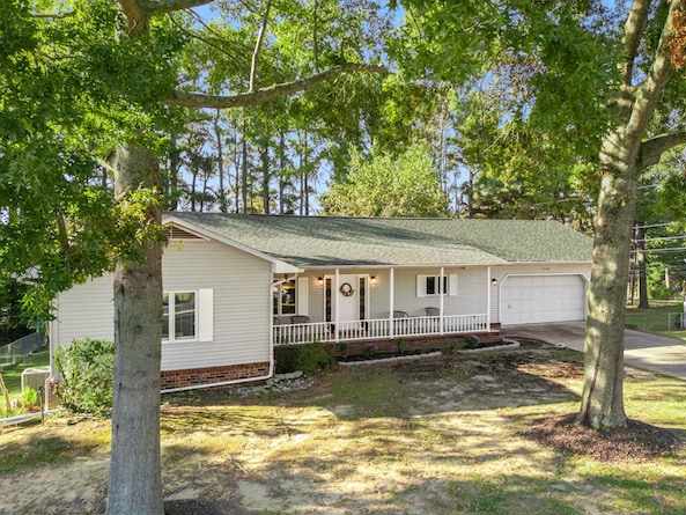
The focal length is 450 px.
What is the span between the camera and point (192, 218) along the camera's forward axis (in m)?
15.3

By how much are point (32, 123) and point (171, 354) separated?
307 inches

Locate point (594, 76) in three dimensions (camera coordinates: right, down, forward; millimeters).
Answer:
(2529, -1818, 4479)

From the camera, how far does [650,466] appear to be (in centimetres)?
627

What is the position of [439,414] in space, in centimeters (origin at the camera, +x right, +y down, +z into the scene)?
(186, 305, 866)

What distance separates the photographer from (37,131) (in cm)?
353

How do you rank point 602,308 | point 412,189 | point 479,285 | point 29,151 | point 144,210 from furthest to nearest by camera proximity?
point 412,189 > point 479,285 > point 602,308 > point 144,210 > point 29,151

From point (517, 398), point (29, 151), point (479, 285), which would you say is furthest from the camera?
point (479, 285)

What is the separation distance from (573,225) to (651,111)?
32.1 metres

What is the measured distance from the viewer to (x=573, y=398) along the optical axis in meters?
9.30

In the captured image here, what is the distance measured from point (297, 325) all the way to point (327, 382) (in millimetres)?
2381

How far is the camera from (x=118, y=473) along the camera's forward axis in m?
4.89

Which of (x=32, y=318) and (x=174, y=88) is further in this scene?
(x=174, y=88)

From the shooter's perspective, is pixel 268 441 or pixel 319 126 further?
pixel 319 126

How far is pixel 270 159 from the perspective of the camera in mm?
34610

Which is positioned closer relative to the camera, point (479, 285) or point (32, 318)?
point (32, 318)

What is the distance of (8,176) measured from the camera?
10.3 feet

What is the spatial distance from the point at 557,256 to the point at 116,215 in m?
18.1

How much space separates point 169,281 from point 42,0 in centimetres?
598

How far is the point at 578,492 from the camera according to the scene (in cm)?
565

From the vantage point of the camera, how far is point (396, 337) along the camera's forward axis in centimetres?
1397

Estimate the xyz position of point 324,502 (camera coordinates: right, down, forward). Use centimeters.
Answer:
(-23, 306, 560)

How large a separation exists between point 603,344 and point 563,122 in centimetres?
361
